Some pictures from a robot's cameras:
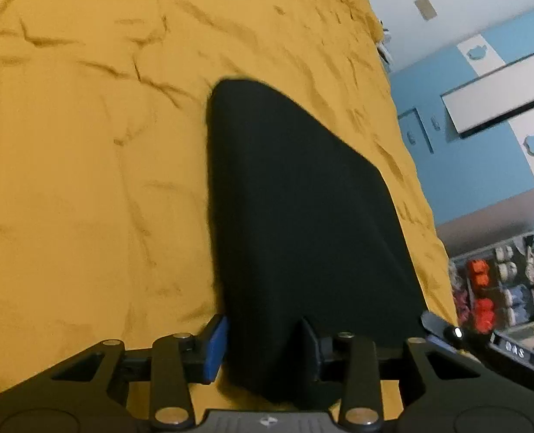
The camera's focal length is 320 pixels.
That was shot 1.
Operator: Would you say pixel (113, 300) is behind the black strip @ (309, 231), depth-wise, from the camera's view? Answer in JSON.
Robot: {"result": false}
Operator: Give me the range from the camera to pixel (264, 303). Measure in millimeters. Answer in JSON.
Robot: {"result_mm": 167}
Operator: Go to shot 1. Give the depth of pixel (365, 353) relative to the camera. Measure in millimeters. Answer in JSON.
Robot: {"result_mm": 86}
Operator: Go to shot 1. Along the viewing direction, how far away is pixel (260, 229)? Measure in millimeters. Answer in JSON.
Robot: {"result_mm": 189}
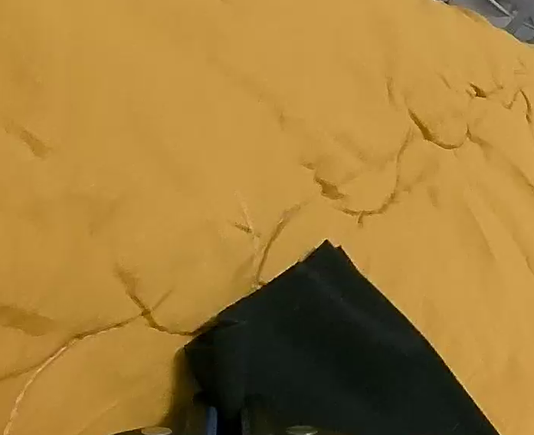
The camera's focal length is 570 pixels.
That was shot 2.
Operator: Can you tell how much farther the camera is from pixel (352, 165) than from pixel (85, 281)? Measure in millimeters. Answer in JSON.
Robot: {"result_mm": 132}
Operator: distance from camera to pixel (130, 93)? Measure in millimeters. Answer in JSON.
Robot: {"result_mm": 247}
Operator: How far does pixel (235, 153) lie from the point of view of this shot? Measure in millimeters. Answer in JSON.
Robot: {"result_mm": 268}
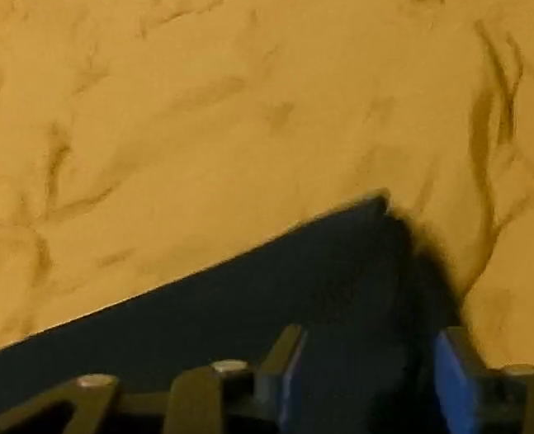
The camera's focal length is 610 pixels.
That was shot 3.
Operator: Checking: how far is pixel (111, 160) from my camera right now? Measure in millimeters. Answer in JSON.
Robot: {"result_mm": 417}
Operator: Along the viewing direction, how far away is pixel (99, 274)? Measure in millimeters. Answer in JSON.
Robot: {"result_mm": 353}
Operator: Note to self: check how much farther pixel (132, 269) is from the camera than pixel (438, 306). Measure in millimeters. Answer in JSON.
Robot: {"result_mm": 145}
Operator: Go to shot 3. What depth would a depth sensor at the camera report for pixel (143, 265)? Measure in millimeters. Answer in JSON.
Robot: {"result_mm": 327}
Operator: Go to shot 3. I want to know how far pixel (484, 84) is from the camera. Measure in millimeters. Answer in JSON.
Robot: {"result_mm": 237}
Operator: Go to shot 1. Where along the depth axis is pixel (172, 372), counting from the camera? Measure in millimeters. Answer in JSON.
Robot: {"result_mm": 76}
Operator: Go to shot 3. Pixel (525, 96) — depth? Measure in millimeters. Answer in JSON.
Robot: {"result_mm": 223}
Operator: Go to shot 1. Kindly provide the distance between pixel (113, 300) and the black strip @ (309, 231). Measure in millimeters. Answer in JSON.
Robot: {"result_mm": 128}
